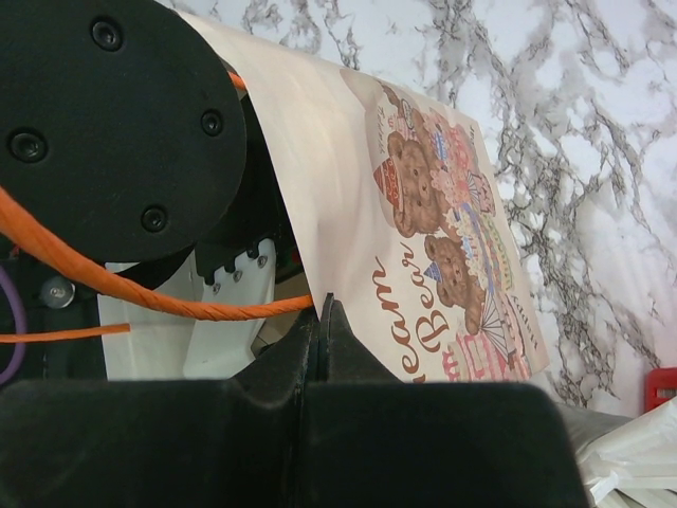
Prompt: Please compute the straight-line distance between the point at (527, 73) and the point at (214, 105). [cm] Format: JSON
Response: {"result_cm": 46.6}

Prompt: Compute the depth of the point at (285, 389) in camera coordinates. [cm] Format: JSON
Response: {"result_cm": 7.3}

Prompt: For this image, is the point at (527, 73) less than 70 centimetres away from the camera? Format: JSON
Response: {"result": true}

